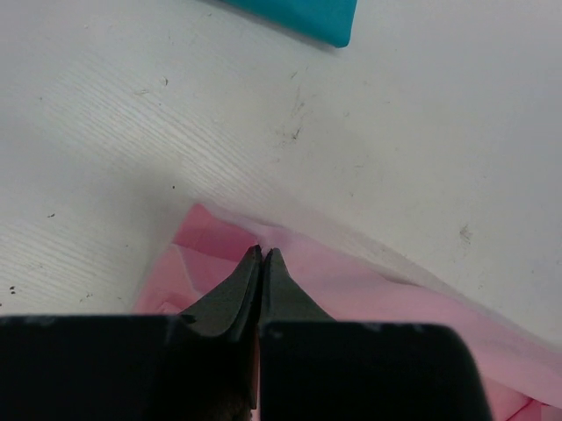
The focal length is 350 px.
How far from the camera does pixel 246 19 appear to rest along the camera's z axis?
0.24 metres

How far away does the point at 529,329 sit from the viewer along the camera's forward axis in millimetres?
368

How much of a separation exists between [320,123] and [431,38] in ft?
0.41

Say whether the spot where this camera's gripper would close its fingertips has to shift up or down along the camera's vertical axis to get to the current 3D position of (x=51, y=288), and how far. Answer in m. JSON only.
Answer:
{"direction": "down", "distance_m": 0.030}

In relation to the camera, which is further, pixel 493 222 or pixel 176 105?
pixel 493 222

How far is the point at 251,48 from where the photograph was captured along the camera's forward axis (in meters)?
0.24

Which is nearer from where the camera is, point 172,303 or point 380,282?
point 172,303

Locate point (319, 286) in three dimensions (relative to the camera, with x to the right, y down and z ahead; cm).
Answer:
(3.2, 5.8, 27.6)

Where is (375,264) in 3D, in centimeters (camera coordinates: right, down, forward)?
(8.2, 4.3, 29.5)

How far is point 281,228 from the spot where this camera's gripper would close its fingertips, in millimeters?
114

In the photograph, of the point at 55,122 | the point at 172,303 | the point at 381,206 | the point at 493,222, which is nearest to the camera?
the point at 55,122

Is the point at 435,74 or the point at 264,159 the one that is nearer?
the point at 264,159

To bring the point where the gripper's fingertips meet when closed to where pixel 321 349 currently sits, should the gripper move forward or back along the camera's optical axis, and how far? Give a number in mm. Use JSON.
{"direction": "back", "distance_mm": 118}

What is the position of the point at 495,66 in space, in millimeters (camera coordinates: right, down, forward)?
(198, -136, 312)

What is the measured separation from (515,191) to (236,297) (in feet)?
1.15

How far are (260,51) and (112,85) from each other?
0.332 ft

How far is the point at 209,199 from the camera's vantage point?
0.24 m

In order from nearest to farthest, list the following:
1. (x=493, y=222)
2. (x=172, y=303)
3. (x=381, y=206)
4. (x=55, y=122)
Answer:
(x=55, y=122) → (x=172, y=303) → (x=381, y=206) → (x=493, y=222)

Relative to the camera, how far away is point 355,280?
28.7cm

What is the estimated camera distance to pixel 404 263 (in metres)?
0.30

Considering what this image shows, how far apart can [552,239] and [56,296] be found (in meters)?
0.46

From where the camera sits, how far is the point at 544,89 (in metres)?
0.34

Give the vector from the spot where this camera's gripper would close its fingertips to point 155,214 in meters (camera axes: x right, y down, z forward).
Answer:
(-0.078, -0.017, 0.083)

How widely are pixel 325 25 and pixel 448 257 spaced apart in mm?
228

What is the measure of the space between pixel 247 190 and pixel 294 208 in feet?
0.13

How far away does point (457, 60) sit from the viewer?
298mm

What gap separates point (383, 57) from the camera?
274 millimetres
